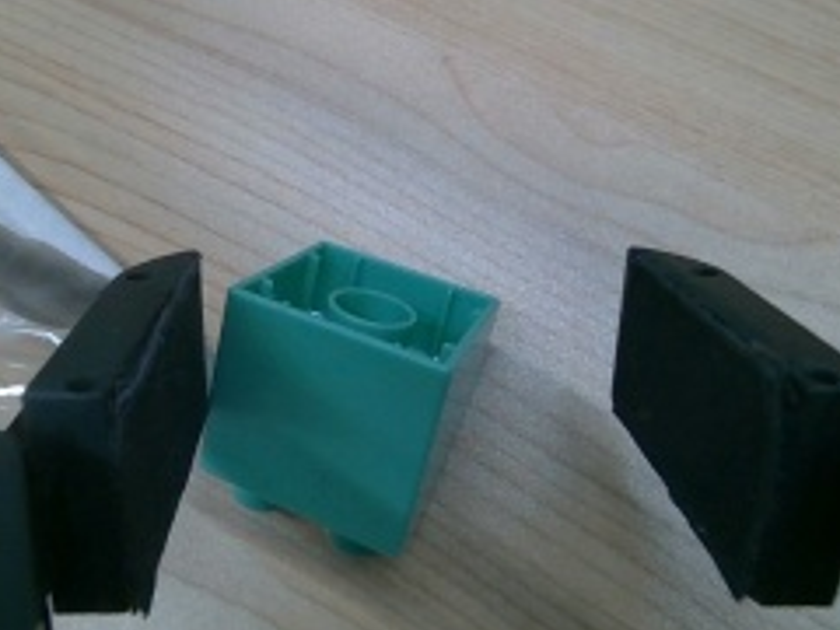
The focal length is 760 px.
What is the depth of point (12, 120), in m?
0.163
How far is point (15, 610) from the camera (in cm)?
4.9
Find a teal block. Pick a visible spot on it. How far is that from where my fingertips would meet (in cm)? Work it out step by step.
Where the fingertips would meet: pixel (405, 293), depth ≈ 11.2 cm
Teal block: pixel (355, 334), depth ≈ 8.0 cm
Forward = object depth - fingertip depth = 8.0 - 11.2 = -3.2 cm
Right of the fingertips ≈ -0.8 cm
Down from the fingertips ≈ 0.2 cm
Straight-line distance = √(forward² + right² + down²) = √((-3.2)² + (-0.8)² + 0.2²) = 3.3 cm
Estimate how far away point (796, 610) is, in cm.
10.1
